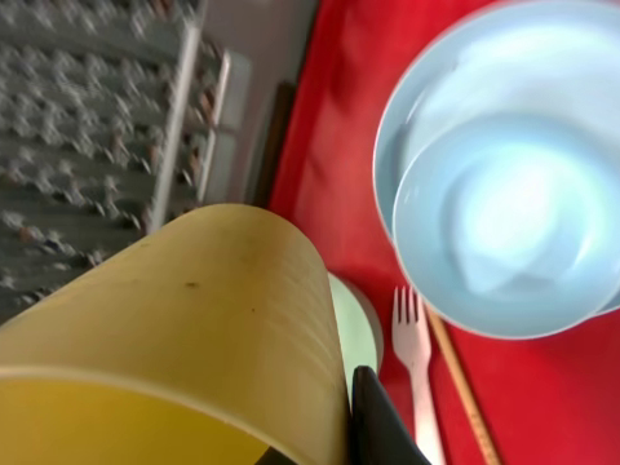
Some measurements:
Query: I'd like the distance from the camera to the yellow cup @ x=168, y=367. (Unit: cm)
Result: Approximately 5.6cm.
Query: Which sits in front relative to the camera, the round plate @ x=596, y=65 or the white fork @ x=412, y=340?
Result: The round plate is closer.
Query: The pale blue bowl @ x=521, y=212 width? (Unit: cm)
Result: Somewhere near 12.6cm.
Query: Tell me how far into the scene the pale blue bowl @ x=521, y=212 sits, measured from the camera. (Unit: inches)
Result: Looks like 10.0in.
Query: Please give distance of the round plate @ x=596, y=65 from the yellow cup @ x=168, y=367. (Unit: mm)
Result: About 267mm, straight-line.
